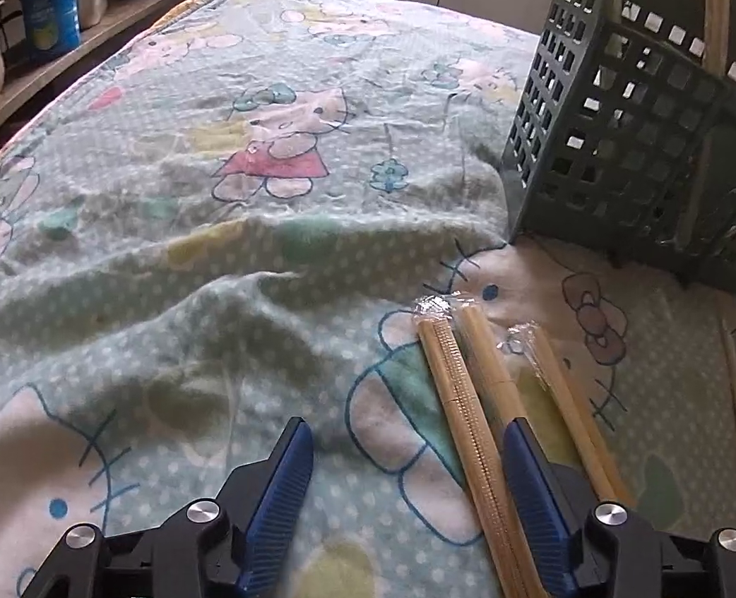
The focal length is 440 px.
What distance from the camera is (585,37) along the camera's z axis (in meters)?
0.121

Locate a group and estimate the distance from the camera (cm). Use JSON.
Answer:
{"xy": [477, 433], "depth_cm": 12.2}

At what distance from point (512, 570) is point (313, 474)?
2.39 inches

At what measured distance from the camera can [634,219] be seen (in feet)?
0.565

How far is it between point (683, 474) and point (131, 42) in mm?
472

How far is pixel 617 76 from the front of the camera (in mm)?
124

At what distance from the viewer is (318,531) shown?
100 mm

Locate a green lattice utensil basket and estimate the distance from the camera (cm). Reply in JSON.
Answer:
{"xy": [674, 158], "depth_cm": 14.3}

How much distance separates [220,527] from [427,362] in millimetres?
85

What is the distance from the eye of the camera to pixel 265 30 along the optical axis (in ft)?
1.050

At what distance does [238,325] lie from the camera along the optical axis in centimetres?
13.3

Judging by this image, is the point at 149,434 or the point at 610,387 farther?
the point at 610,387

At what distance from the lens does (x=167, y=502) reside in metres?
0.098

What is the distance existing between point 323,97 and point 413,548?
237 millimetres

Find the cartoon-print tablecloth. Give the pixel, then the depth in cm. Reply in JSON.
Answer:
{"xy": [159, 243], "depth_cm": 15.0}

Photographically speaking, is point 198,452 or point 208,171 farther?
point 208,171

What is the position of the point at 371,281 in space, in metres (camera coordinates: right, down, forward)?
(0.001, -0.006, 0.155)

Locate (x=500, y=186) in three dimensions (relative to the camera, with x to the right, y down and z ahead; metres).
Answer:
(0.066, -0.058, 0.210)

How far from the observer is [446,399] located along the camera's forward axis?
0.129 m

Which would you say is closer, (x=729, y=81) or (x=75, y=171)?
(x=729, y=81)
